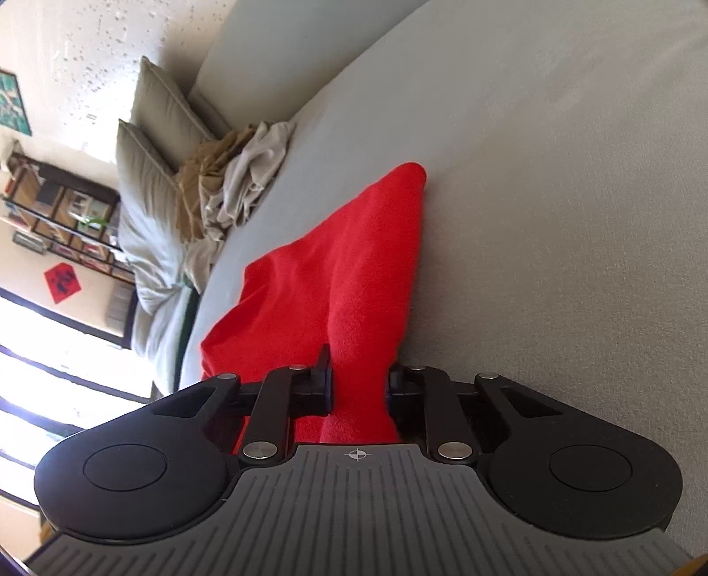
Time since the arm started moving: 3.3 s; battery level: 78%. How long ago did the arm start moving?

3.3 seconds ago

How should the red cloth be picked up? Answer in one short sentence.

Pinch a raised fold of the fabric and lift it gently.

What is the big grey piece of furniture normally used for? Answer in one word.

Sitting

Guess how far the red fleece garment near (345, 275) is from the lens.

15.5 cm

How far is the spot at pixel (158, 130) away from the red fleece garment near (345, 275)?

81.3 cm

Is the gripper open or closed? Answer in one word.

Open

